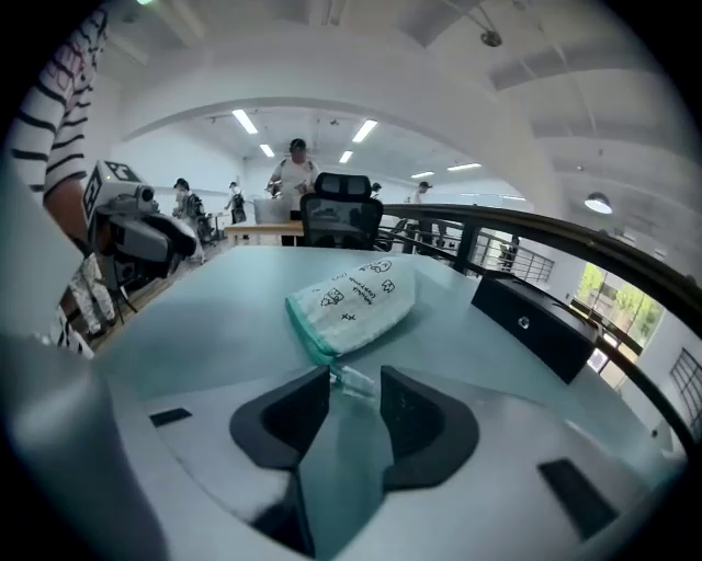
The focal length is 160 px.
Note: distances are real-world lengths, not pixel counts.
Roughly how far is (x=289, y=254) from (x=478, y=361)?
21.00 inches

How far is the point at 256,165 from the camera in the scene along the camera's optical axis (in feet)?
13.816

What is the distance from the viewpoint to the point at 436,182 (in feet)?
15.516

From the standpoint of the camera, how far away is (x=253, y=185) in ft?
14.404

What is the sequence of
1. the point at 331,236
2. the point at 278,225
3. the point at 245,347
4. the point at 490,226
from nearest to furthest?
the point at 245,347, the point at 490,226, the point at 331,236, the point at 278,225

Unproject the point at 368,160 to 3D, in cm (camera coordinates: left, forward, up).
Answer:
(-43.5, 424.5, 367.8)

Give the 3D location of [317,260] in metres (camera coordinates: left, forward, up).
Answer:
(0.107, 0.486, 0.072)

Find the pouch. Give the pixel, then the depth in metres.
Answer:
[354, 290], 0.216 metres

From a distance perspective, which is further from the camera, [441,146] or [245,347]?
[441,146]

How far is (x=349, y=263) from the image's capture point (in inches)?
19.30

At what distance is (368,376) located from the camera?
0.153 meters

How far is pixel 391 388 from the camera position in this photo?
0.085 meters

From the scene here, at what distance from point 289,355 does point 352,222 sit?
0.980m

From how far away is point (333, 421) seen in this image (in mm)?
109

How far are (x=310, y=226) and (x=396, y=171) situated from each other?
5.126 m

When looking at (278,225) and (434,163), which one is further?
(434,163)

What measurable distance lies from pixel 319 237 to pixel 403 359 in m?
0.981

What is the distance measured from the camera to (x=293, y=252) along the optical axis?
53.3 centimetres
